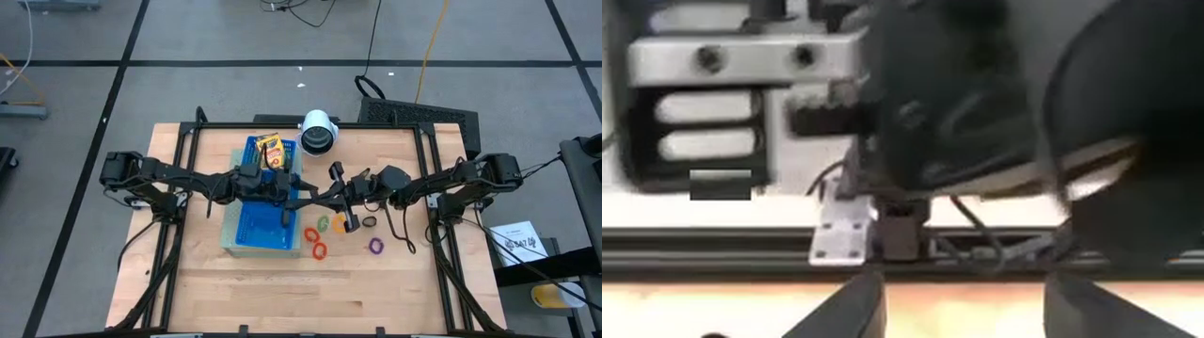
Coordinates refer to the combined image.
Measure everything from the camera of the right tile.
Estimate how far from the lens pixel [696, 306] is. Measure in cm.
52.7 cm, roughly.
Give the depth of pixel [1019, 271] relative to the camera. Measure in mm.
About 558 mm from the camera.
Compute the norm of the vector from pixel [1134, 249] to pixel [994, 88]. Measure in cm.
About 4.8 cm apart.
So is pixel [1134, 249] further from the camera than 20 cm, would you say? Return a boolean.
False
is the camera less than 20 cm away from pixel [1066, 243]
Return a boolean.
False
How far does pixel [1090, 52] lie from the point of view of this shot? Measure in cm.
9.8 cm or so.
